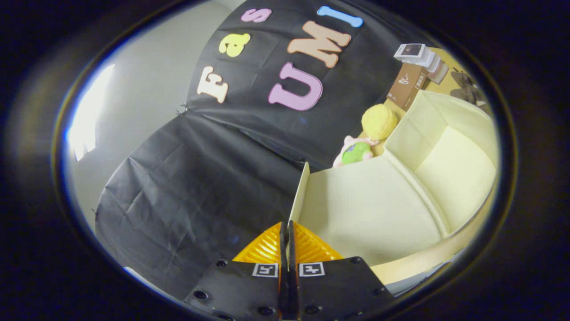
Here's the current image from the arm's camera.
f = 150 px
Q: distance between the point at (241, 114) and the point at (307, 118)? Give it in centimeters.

44.2

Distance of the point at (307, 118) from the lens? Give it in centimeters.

86.1

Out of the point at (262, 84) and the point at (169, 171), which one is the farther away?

point at (262, 84)

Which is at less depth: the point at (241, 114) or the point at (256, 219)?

point at (256, 219)

